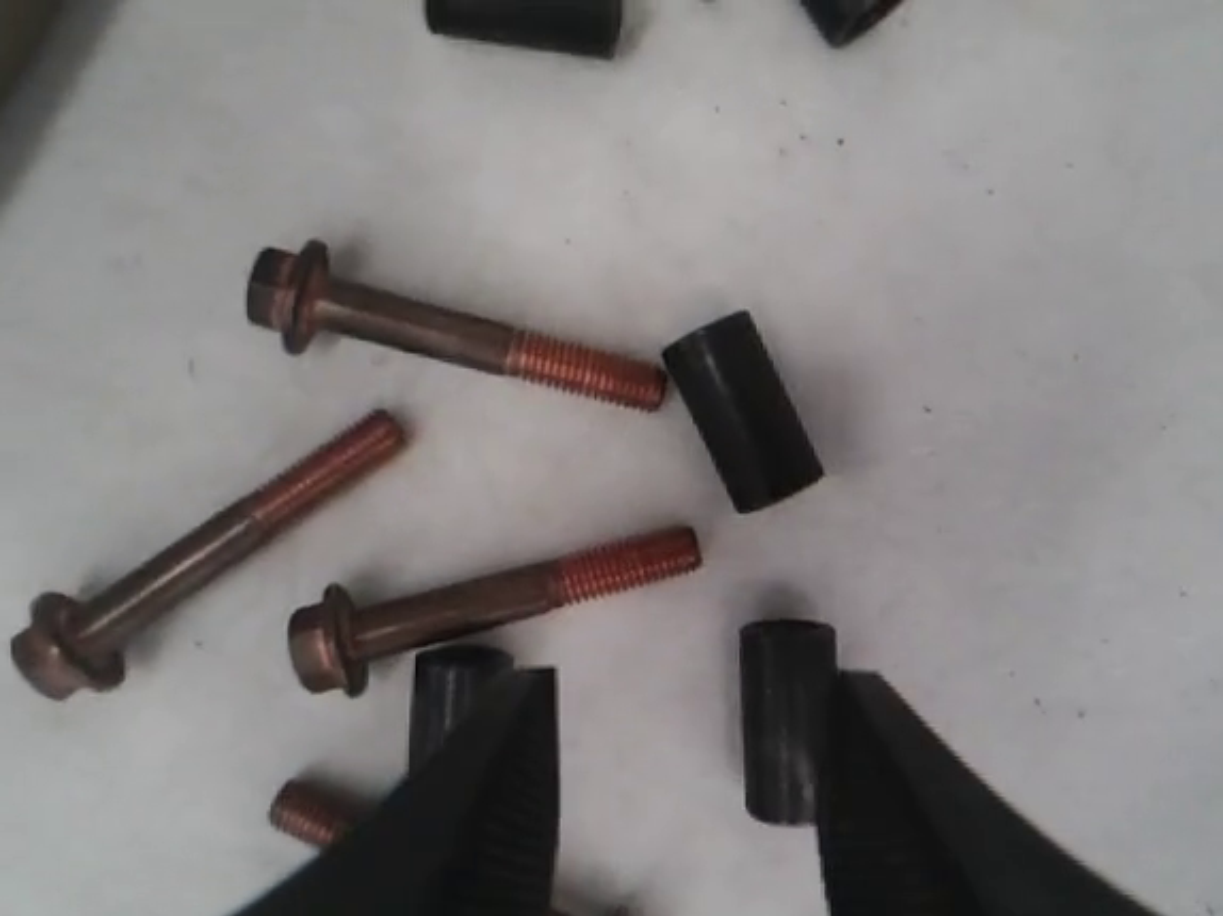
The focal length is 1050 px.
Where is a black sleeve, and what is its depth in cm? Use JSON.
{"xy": [785, 714], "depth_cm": 17.9}
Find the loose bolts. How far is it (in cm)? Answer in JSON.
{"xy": [459, 344], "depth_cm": 18.2}
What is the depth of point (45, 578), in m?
0.193
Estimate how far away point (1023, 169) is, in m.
0.201
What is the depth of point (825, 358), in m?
0.199
